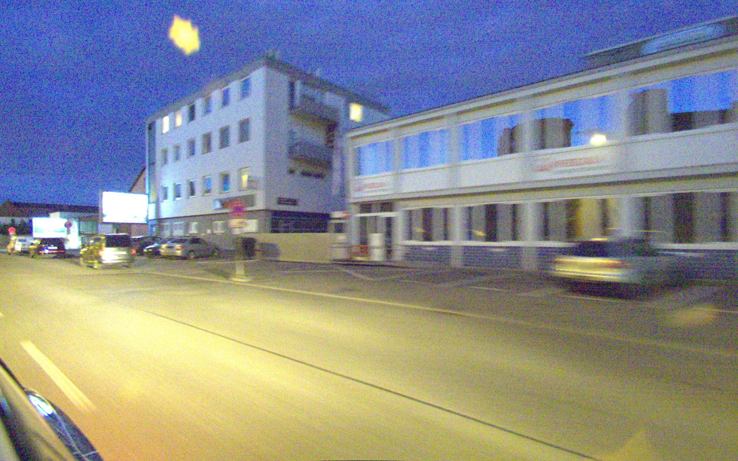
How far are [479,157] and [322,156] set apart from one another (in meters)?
12.5

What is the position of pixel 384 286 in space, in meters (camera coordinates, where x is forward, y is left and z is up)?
(11.45, -0.64, -1.68)

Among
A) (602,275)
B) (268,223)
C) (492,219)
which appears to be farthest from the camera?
(268,223)

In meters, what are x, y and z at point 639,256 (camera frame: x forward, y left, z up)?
(9.20, -6.64, -0.64)

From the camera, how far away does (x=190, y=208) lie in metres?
32.1

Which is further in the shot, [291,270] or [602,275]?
[291,270]

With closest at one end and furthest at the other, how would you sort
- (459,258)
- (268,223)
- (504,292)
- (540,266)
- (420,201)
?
(504,292)
(540,266)
(459,258)
(420,201)
(268,223)

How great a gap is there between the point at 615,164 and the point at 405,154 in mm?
8791

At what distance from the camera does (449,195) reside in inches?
653

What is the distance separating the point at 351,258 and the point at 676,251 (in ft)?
44.4

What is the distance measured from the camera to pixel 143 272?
1815cm

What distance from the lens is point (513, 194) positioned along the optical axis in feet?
48.6

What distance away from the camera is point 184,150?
3286 centimetres

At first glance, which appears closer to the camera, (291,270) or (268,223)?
(291,270)

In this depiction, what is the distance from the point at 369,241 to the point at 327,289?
32.6 feet

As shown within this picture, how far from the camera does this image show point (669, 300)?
8.75 metres

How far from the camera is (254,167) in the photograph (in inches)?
1020

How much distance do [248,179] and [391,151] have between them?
1000cm

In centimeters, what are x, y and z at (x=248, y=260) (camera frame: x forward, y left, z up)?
(2422, 724, -194)

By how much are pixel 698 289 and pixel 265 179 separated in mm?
22081

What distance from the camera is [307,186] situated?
2802 cm

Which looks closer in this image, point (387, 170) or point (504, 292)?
point (504, 292)

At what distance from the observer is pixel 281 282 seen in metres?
13.2
